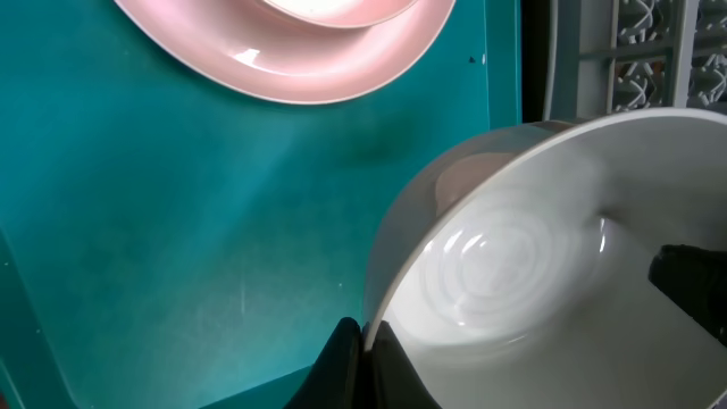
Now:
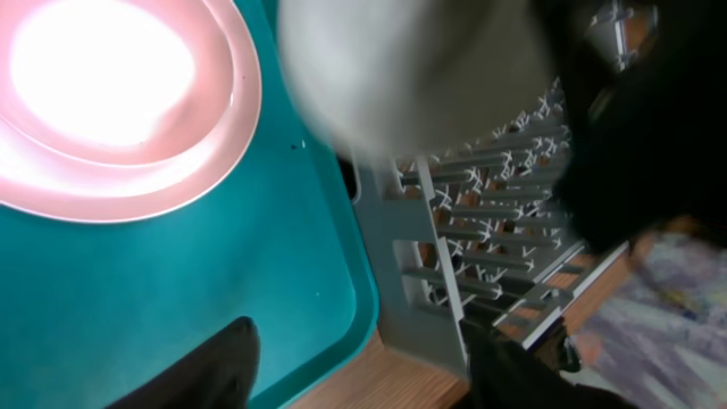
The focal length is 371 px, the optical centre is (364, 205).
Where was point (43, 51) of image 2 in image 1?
out of view
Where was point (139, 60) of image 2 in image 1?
out of view
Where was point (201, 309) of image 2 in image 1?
[332, 233]
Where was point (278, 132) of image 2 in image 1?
[459, 37]
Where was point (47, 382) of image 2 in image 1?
[169, 272]
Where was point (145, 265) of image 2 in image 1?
[285, 166]
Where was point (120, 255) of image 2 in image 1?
[262, 147]
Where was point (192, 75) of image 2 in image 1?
out of view
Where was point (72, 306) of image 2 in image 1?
[204, 194]
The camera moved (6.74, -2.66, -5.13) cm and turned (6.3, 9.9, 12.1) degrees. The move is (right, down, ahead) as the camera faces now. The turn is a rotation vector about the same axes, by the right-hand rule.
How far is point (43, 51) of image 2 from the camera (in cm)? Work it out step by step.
In image 1: out of view, so can't triangulate
Depth ≈ 21.3 cm
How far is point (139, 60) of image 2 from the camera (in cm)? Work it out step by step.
In image 1: out of view, so can't triangulate
Depth ≈ 24.0 cm
